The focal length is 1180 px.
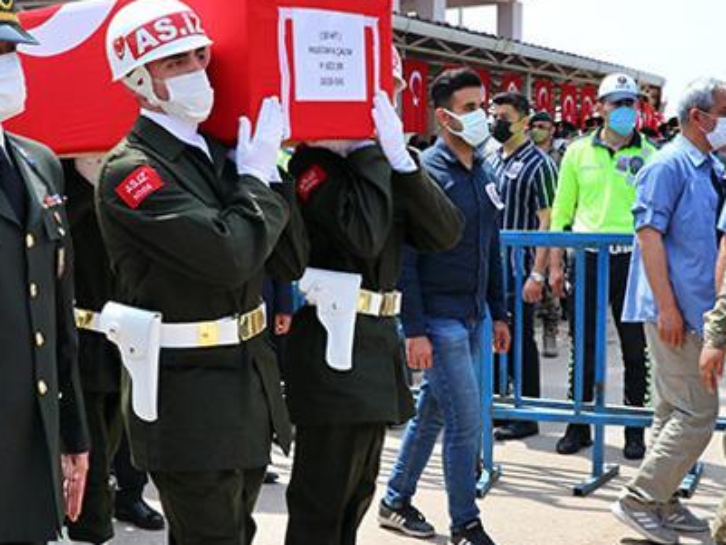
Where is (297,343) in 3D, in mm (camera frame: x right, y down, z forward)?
(-215, 232, 3872)

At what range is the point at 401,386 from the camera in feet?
13.1

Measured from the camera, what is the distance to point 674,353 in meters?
5.43

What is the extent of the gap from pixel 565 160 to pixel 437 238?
13.4 ft

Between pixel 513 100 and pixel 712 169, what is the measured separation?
10.6 feet

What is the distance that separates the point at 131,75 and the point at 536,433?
17.1 ft

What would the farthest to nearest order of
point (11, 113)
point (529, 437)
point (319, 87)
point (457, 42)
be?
point (457, 42) > point (529, 437) > point (319, 87) > point (11, 113)

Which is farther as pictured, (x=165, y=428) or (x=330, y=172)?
(x=330, y=172)

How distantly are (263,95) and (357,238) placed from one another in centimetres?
62

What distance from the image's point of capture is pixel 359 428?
3.81 metres

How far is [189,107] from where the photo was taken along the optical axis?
3205mm

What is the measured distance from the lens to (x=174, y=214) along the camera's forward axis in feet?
9.90

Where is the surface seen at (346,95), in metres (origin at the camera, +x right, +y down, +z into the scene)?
(-0.05, -0.56, 3.71)

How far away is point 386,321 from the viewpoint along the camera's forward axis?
13.0ft

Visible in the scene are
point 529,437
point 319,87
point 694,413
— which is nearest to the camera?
point 319,87

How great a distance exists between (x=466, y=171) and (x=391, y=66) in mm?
1308

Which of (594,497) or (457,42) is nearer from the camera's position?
(594,497)

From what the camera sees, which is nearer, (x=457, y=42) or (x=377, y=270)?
(x=377, y=270)

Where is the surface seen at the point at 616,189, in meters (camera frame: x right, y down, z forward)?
(1.62, -0.53, 7.73)

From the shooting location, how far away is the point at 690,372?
17.6ft

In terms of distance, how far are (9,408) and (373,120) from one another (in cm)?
165

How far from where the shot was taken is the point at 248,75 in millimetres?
3327

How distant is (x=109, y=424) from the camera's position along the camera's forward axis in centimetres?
477
